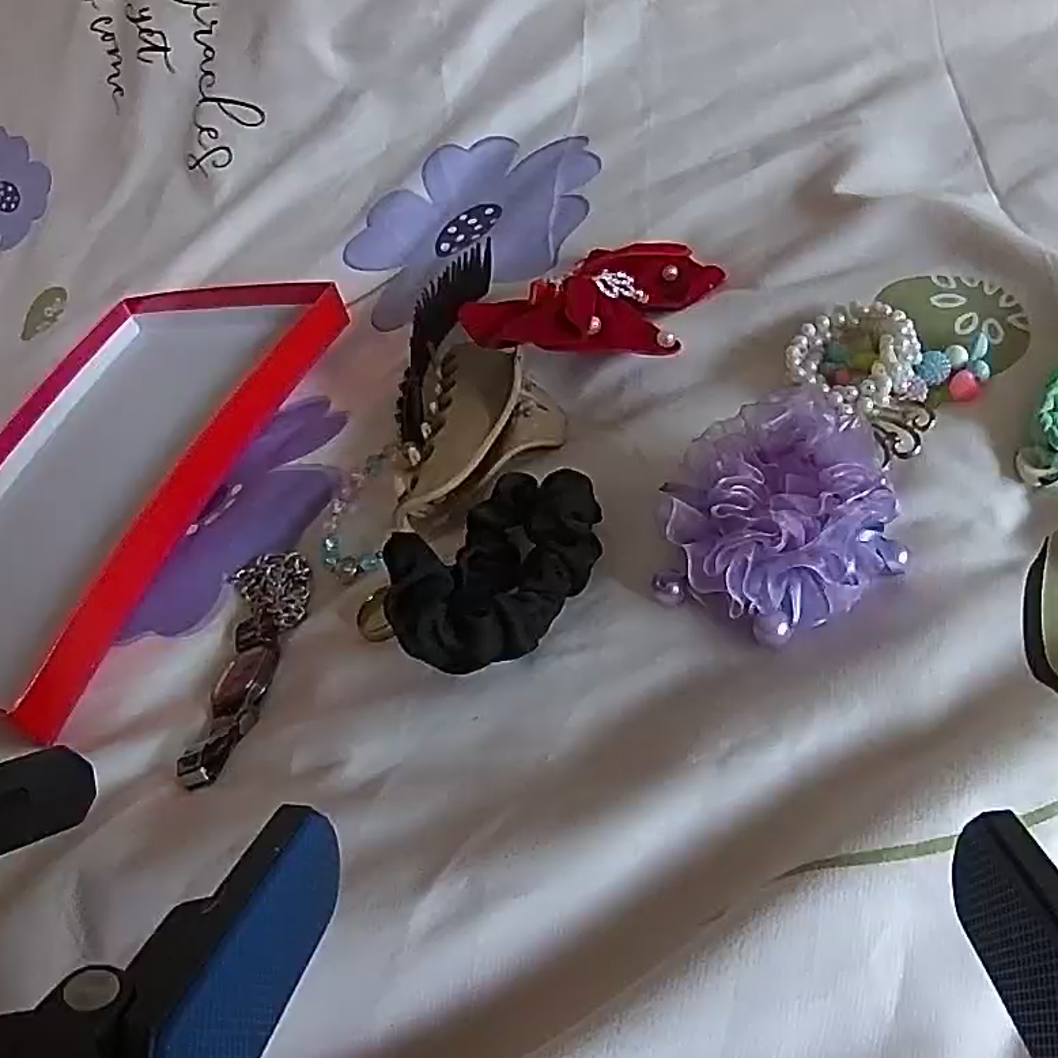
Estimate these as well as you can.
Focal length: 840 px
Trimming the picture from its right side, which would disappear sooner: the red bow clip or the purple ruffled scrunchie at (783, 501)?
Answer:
the purple ruffled scrunchie
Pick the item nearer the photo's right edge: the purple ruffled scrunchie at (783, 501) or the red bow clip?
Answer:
the purple ruffled scrunchie
